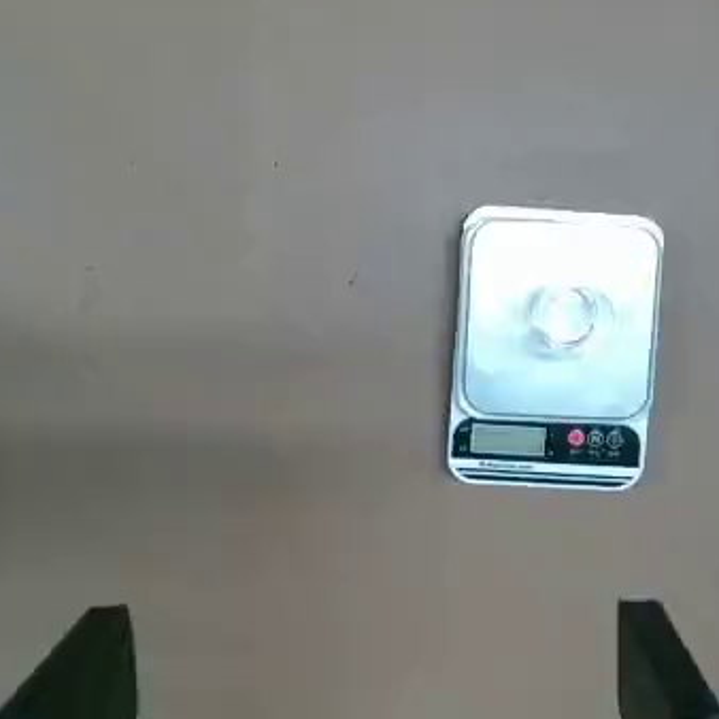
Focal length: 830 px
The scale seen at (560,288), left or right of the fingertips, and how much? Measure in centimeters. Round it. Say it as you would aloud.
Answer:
ten centimetres to the right
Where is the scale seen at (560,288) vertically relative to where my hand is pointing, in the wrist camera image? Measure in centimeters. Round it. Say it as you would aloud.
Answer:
three centimetres up
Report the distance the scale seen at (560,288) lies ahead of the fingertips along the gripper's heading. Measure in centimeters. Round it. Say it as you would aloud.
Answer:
forty-three centimetres
